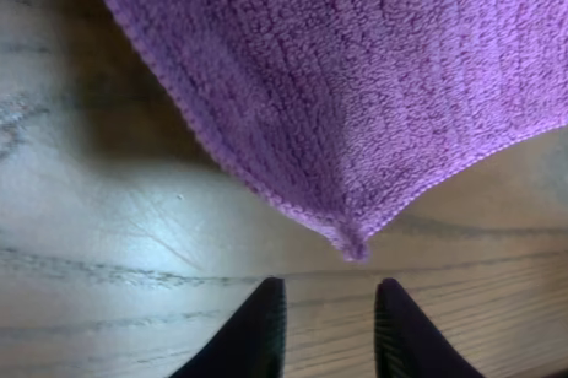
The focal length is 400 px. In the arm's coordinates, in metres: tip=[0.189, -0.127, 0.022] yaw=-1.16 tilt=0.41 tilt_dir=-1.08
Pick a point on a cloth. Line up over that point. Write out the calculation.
Cloth: pixel (363, 58)
Where the gripper would land: (276, 218)
Error right in the image: about 0.025 m
Error up in the image: about 0.049 m
Image right, in the arm's axes = (cos(yaw), sin(yaw)) = (cos(-1.16), sin(-1.16)) = (0.399, -0.917)
Image up, in the arm's axes = (-sin(yaw), cos(yaw)) = (0.917, 0.399)
Move = error right * image right + error up * image up = 0.025 * (0.399, -0.917) + 0.049 * (0.917, 0.399) = (0.055, -0.003) m
Target = tip + move = (0.189, -0.127) + (0.055, -0.003) = (0.244, -0.130) m
Distance to move = sqrt(0.055^2 + (-0.003)^2) = 0.055 m
Already lined up (within 0.02 m)? 0.055 >= 0.02, so no
